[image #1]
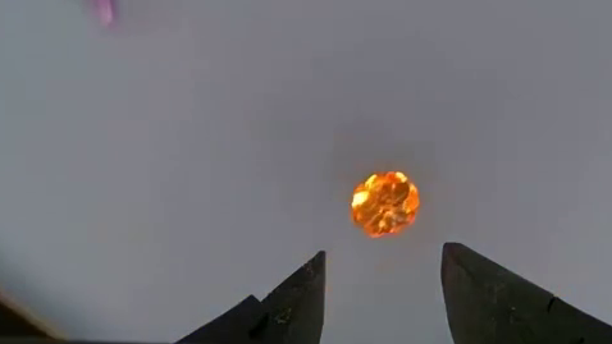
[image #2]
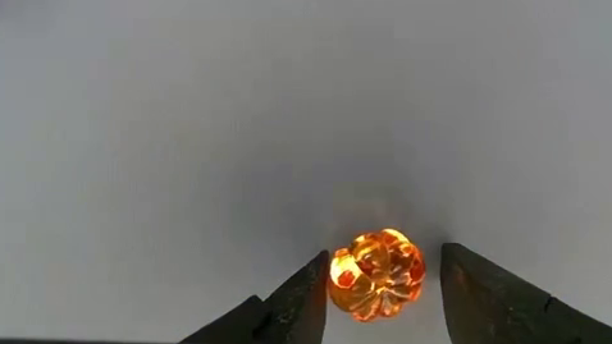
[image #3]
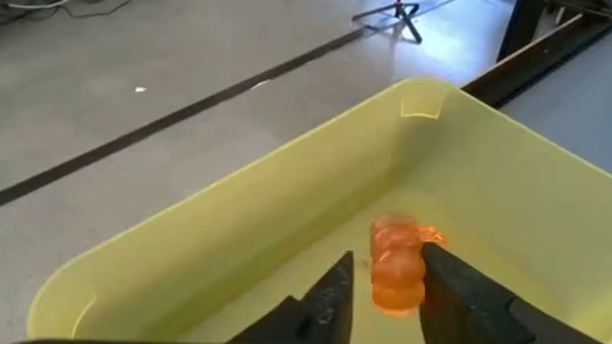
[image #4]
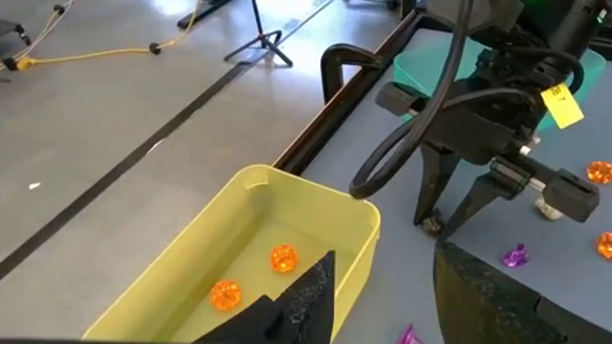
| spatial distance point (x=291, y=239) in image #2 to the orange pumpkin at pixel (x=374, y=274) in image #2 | 2 centimetres |
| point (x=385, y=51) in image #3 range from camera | 198 centimetres |
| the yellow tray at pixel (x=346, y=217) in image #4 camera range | 32 centimetres |
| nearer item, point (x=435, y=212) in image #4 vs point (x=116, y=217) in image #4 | point (x=435, y=212) in image #4 |
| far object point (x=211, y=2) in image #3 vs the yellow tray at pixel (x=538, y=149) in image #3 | point (x=211, y=2) in image #3 |
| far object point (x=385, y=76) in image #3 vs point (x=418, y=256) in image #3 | point (x=385, y=76) in image #3 |
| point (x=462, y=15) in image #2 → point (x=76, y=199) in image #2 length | 10 centimetres |
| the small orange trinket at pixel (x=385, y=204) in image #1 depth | 15 centimetres |
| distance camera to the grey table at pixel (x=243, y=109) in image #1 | 14 centimetres |
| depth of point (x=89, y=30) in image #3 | 221 centimetres |
